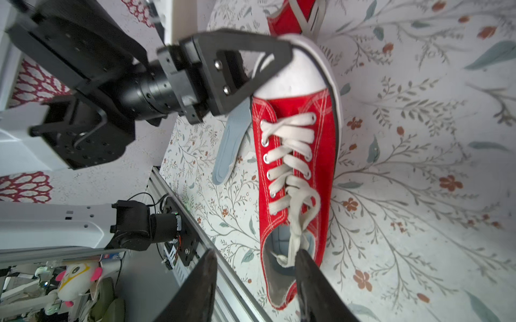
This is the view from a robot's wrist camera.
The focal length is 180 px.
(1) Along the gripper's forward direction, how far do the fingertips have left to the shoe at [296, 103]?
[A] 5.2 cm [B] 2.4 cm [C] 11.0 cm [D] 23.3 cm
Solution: [C] 11.0 cm
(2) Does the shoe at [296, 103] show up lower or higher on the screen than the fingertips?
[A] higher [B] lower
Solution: [A] higher
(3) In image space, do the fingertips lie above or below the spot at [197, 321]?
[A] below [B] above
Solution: [B] above
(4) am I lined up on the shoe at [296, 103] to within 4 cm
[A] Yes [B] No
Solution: [B] No
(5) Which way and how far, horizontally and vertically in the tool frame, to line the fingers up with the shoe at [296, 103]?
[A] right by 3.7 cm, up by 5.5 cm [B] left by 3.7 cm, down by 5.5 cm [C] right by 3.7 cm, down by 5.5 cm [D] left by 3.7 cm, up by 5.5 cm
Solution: [A] right by 3.7 cm, up by 5.5 cm
